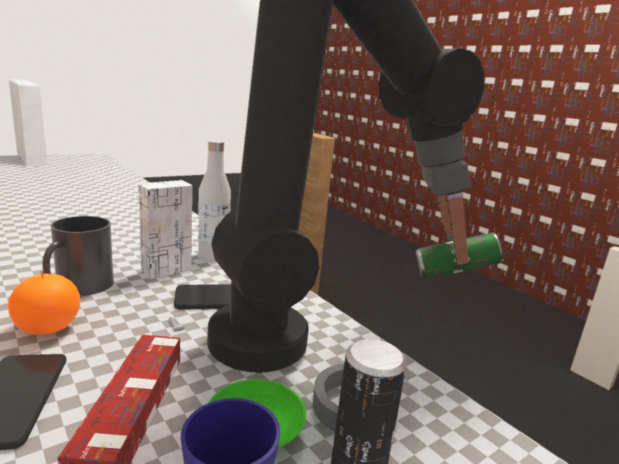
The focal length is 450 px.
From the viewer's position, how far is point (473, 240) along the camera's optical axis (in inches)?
29.24

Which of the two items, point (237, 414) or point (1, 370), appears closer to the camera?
point (237, 414)

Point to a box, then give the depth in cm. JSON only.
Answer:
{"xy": [165, 228], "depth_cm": 77.2}

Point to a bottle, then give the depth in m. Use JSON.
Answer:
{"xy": [212, 199], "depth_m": 0.837}

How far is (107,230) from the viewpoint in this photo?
2.322ft

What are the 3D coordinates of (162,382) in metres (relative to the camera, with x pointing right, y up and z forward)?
(-0.163, -0.168, 0.499)

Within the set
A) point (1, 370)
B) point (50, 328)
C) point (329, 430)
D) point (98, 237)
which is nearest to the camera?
point (329, 430)

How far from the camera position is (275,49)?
475 millimetres

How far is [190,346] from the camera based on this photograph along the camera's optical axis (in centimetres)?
60.2

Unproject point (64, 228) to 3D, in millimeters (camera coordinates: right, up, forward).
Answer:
(-399, 6, 730)

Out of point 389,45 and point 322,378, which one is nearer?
point 322,378

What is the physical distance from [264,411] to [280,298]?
0.202m

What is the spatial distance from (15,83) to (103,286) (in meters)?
1.138

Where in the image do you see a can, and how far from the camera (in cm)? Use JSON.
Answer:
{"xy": [446, 257], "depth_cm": 73.8}

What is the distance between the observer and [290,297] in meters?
0.553

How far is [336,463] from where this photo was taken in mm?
411

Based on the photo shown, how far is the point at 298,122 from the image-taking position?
0.500 meters

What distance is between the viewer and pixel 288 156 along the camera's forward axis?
1.668 feet

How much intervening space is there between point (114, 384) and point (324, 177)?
177.6 centimetres

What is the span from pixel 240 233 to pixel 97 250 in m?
0.290
